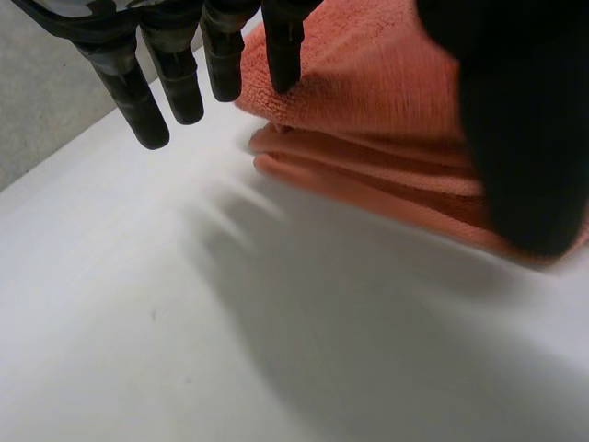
Checking: how far is the spot at pixel (x=200, y=267) from my camera right now? [mm]

203 mm

Checking: how far is the spot at pixel (x=51, y=372) from my camera right now? [mm]

187 mm

Checking: how far is the spot at pixel (x=104, y=331) from my camera right now? [mm]

193 mm

Checking: how far is the spot at pixel (x=184, y=315) from my camera right now? [mm]

183 mm

Checking: how far is the spot at pixel (x=148, y=283) from my camera right now? [mm]

208 mm

Checking: how far is the spot at pixel (x=79, y=106) from my camera right now? [mm]

566 mm

What's the distance from my viewpoint to the spot at pixel (x=30, y=198)? [mm]

433 mm

